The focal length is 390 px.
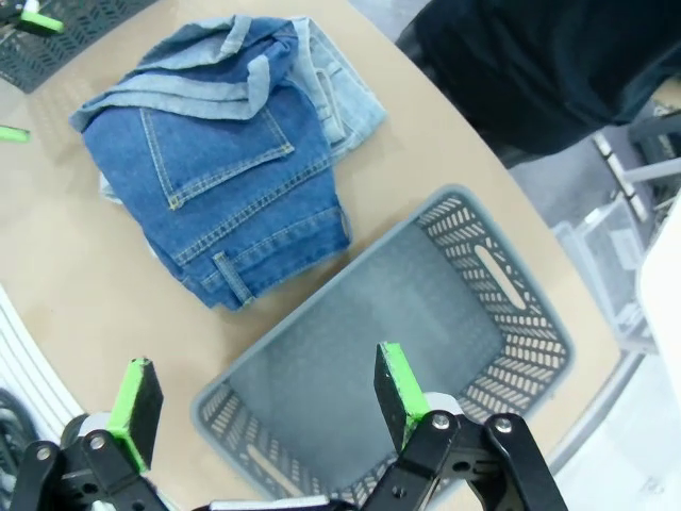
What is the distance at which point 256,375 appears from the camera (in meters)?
0.401

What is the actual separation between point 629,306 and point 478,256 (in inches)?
62.40

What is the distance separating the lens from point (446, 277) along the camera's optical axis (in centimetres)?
43.7

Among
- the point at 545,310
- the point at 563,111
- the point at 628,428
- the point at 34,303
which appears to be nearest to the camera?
the point at 545,310

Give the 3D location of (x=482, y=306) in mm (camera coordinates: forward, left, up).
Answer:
(438, -170, -51)

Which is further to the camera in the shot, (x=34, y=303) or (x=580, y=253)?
(x=580, y=253)

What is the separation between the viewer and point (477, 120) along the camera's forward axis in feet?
1.894

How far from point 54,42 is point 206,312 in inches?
15.95

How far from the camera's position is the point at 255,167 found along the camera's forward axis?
1.198ft

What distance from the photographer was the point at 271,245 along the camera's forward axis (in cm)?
37.0

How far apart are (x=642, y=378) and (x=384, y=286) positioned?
1.742 m

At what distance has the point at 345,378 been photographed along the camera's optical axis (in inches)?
16.36

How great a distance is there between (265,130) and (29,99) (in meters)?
0.371

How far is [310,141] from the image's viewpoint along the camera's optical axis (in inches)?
14.93

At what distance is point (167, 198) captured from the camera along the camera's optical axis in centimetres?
33.6

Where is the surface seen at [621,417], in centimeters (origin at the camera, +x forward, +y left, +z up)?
(129.0, -125.2, -68.5)

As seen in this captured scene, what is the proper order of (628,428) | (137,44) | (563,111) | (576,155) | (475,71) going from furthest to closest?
(576,155) → (628,428) → (475,71) → (563,111) → (137,44)

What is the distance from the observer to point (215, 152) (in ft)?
1.148

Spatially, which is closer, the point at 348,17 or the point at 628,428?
the point at 348,17

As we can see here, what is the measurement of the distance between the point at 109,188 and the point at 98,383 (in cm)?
22.7

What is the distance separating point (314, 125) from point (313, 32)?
0.134 m

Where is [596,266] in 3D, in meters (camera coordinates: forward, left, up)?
(1.409, -1.103, -0.014)

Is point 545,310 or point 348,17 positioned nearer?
point 545,310
